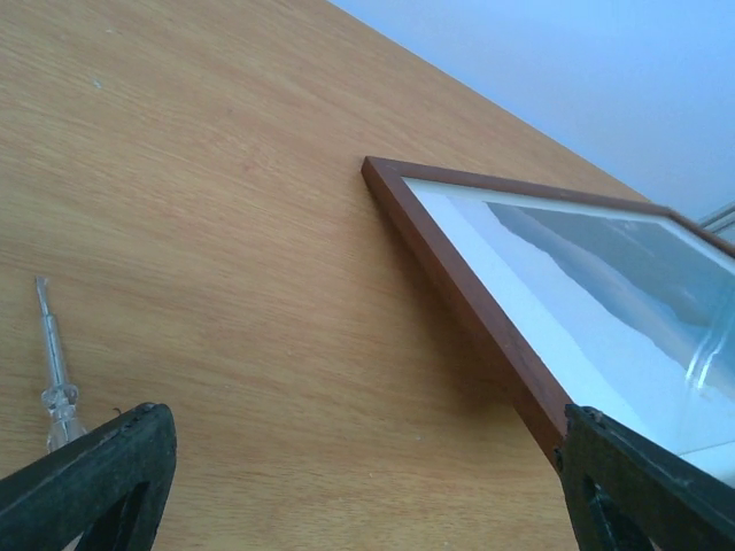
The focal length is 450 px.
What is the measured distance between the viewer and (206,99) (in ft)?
1.13

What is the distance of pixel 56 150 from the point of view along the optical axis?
259 millimetres

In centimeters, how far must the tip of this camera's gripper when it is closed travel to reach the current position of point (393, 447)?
19.4

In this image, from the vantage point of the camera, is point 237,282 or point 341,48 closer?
point 237,282

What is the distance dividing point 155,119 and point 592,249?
383 millimetres

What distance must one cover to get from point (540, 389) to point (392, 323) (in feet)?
0.41

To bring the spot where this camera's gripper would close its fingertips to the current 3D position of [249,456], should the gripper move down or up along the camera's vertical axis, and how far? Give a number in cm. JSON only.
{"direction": "down", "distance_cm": 6.0}

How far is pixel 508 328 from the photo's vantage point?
252 mm

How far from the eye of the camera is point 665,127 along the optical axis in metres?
0.69

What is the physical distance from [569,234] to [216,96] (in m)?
0.34

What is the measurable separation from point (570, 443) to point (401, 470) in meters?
0.20

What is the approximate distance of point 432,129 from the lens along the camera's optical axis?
19.83 inches

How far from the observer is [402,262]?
363 millimetres

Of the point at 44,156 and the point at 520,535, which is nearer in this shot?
the point at 44,156

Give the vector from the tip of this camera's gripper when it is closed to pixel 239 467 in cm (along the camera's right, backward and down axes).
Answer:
(-6.3, -12.8, 6.4)

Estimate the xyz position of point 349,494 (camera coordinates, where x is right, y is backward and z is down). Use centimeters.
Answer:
(-0.8, -24.5, 12.2)

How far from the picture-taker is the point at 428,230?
321mm

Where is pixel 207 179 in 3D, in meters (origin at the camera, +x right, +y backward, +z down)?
(-0.106, -0.305, -0.063)

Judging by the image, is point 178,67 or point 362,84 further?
point 362,84

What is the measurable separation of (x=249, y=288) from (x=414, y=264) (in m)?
0.14

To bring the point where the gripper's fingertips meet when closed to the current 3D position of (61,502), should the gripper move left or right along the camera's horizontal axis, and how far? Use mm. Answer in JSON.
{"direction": "left", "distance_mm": 42}

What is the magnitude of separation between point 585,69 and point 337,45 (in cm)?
35.7

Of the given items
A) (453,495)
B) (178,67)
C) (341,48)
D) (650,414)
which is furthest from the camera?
(341,48)

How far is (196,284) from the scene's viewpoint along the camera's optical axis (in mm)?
262

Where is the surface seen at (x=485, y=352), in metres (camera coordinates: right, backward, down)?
(0.067, -0.246, 0.044)

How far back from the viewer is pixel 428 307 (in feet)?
1.16

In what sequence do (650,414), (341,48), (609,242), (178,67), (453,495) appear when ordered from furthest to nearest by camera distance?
(341,48), (609,242), (178,67), (453,495), (650,414)
